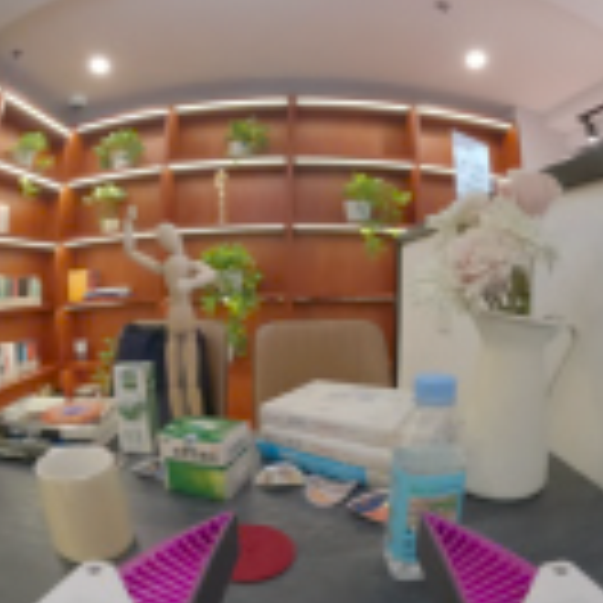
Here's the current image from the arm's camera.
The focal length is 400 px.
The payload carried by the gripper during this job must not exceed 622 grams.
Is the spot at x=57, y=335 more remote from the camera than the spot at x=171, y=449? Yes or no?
yes
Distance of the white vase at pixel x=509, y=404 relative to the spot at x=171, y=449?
0.40 m
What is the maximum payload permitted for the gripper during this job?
The maximum permitted payload is 622 grams.
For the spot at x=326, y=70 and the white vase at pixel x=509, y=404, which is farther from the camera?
the spot at x=326, y=70
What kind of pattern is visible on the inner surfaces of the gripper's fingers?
The inner surfaces of the gripper's fingers show a pattern of parallel ridges or stripes.
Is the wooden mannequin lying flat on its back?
No, the wooden mannequin is standing upright.
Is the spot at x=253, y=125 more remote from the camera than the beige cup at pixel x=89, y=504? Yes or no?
yes
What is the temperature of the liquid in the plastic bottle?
The temperature of the liquid cannot be determined from the photo.
